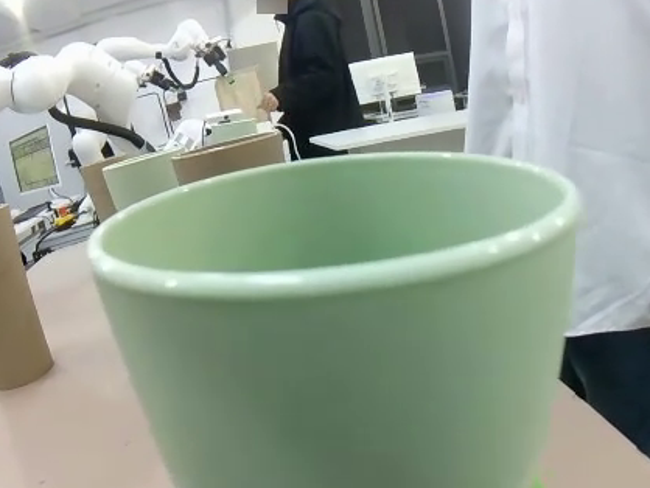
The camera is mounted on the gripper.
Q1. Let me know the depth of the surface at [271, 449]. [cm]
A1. Around 6cm

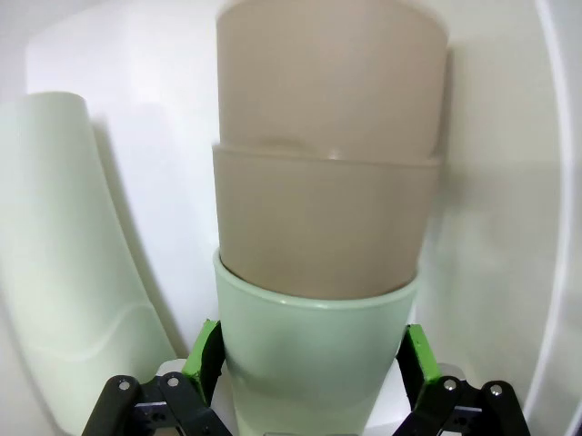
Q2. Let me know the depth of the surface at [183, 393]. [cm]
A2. Around 8cm

